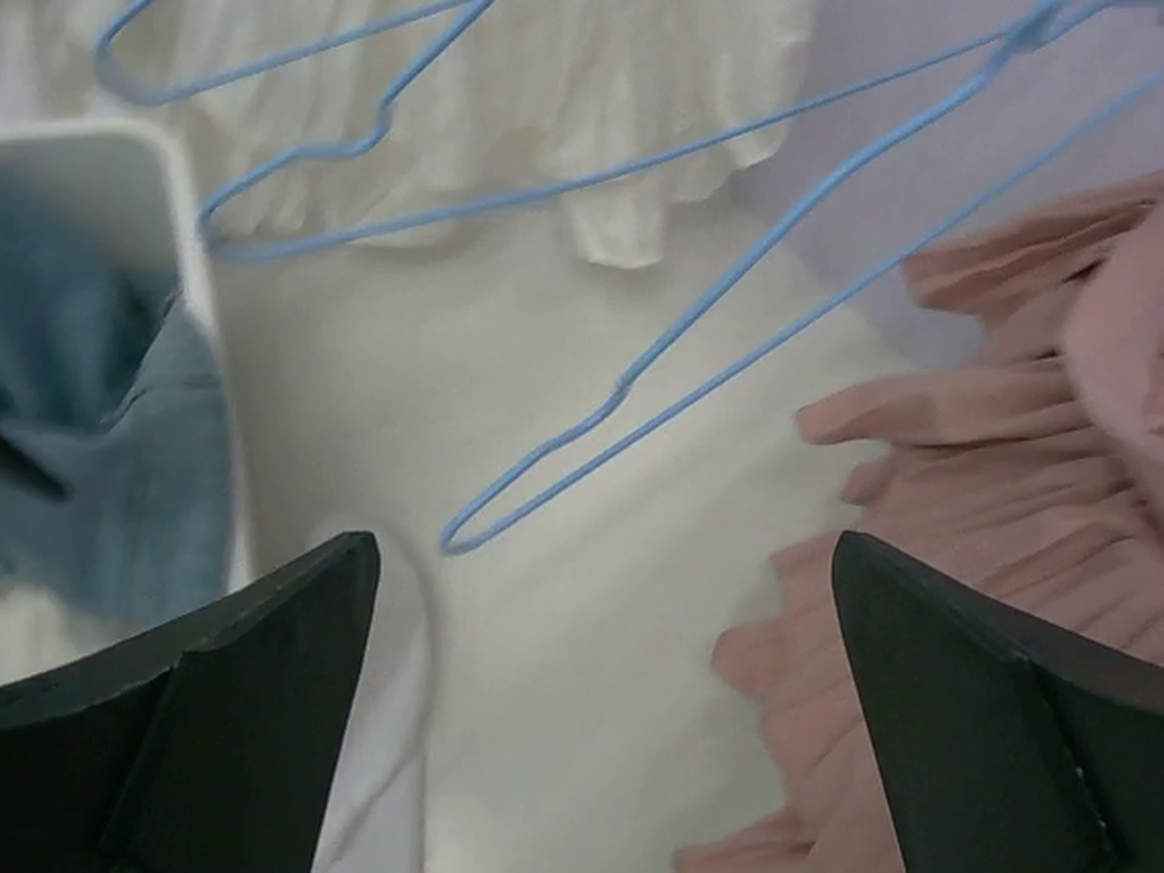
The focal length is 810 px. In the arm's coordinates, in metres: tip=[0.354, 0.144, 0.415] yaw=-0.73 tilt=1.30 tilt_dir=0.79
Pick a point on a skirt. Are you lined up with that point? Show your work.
Skirt: at (1097, 414)
Where the gripper would land if lowered straight down: (505, 735)
Error right in the image ≈ 0.164 m
Error up in the image ≈ 0.066 m
Image right, in the arm's axes = (cos(yaw), sin(yaw)) = (cos(-0.73), sin(-0.73)) = (0.745, -0.667)
Image up, in the arm's axes = (-sin(yaw), cos(yaw)) = (0.667, 0.745)
Move = error right * image right + error up * image up = 0.164 * (0.745, -0.667) + 0.066 * (0.667, 0.745) = (0.166, -0.060) m
Goal = tip + move = (0.354, 0.144) + (0.166, -0.060) = (0.520, 0.084) m
Length of the move = sqrt(0.166^2 + (-0.060)^2) = 0.177 m
Lined up (within 0.02 m)? 0.177 >= 0.02, so no
